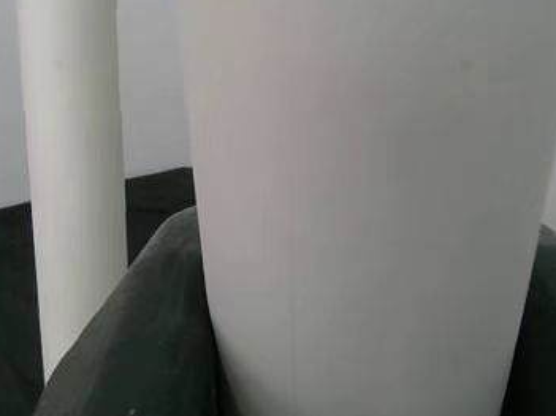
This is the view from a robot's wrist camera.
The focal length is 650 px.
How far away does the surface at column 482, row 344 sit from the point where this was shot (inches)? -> Roughly 2.4 in.
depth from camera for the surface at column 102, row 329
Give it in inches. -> Roughly 2.5 in.
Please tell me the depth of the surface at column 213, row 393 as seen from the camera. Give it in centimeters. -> Roughly 6.5 cm.
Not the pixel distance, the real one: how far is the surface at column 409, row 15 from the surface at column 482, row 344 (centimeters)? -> Roughly 3.1 cm.
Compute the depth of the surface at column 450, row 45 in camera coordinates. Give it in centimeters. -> Roughly 5.1 cm.
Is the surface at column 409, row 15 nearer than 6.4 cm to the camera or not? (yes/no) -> Yes.
